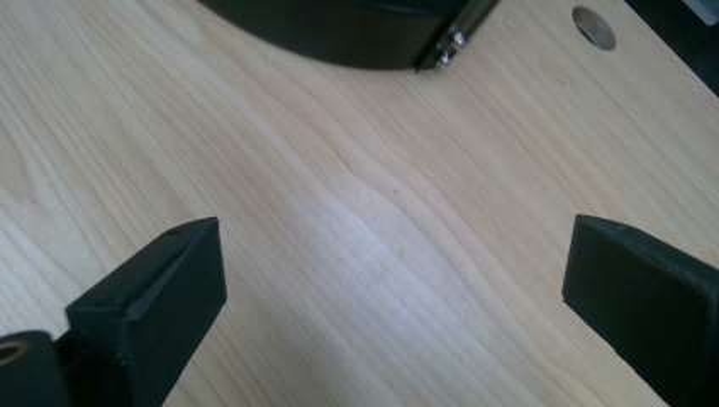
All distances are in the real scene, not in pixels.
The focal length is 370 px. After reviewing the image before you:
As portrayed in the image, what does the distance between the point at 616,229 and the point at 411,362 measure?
0.10 m

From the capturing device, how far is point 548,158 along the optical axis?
235 millimetres

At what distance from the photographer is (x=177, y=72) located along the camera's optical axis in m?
0.17

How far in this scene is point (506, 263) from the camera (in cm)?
19.2

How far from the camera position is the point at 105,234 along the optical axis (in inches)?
5.21

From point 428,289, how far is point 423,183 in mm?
54

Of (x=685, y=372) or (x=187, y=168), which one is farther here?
(x=187, y=168)

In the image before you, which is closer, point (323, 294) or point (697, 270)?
point (697, 270)

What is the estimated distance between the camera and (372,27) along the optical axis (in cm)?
17.5

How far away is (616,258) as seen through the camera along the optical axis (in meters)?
0.07

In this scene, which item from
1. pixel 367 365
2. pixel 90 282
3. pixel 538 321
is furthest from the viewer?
pixel 538 321

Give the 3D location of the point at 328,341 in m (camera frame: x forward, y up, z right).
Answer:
(0.147, -0.055, -0.012)

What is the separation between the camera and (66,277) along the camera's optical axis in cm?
12.4

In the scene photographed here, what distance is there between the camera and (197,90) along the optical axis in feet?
0.54

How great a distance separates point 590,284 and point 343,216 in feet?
0.35

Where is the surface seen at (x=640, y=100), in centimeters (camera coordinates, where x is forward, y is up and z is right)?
(30.2, 8.4, 23.2)

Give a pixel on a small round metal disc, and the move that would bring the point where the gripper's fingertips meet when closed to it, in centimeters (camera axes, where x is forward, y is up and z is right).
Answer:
(594, 26), offset (21.6, 16.5, 20.3)

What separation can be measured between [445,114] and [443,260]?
0.288ft
